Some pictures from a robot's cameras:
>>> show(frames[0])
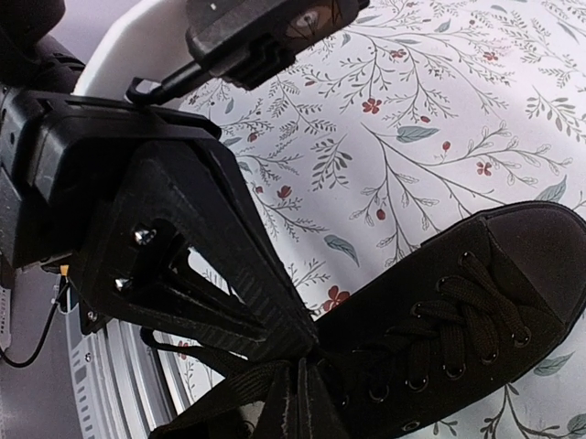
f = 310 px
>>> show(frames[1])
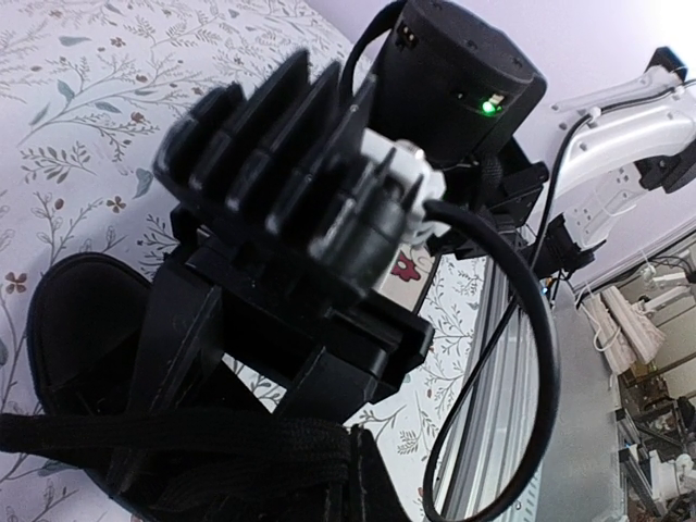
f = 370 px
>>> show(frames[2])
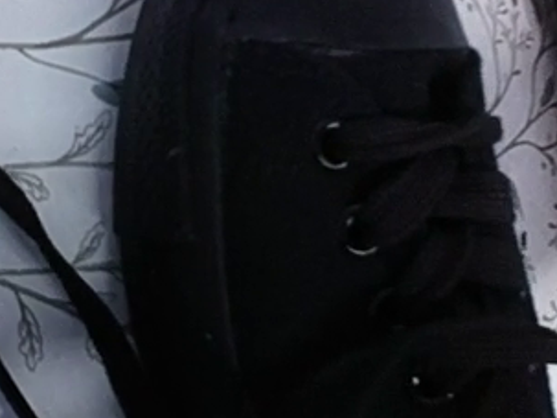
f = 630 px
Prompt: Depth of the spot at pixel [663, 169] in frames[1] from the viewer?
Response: Approximately 25.3 cm.

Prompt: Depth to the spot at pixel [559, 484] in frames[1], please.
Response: 35.8 cm from the camera.

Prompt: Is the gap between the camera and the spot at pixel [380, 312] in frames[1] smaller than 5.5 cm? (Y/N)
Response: N

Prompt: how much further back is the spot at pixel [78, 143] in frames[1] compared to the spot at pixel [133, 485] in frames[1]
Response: Depth difference is 9.4 cm.

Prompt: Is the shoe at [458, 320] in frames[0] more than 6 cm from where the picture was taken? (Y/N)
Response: Y

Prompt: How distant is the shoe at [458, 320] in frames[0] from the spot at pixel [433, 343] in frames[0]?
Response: I get 1.4 cm.

